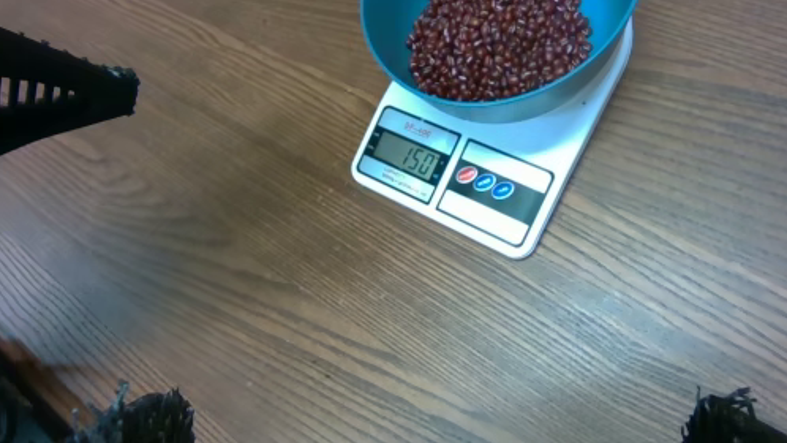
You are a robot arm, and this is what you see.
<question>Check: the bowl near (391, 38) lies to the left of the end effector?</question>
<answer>Yep</answer>
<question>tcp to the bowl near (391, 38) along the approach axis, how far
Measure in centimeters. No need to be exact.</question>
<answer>In the pointing direction, the distance still to close between the jaws and the bowl near (391, 38) is 29 centimeters.</answer>
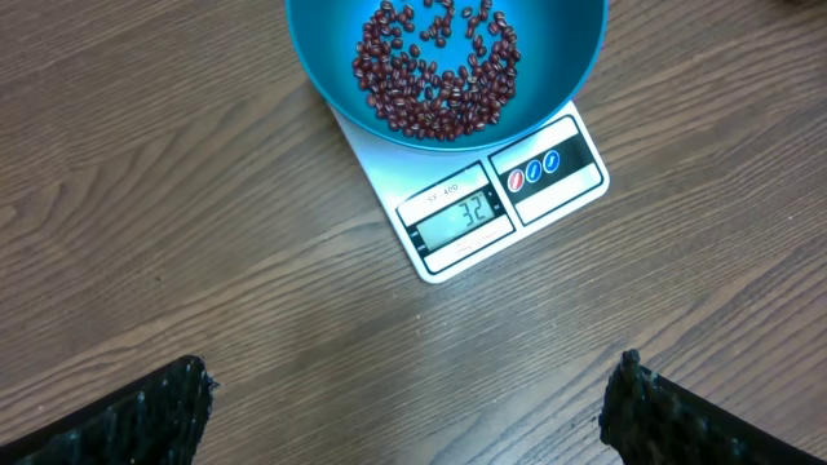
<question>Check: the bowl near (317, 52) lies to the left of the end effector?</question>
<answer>Yep</answer>
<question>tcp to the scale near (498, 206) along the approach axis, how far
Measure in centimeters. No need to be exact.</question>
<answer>In the pointing direction, the distance still to close between the jaws and the scale near (498, 206) is 20 centimeters.</answer>
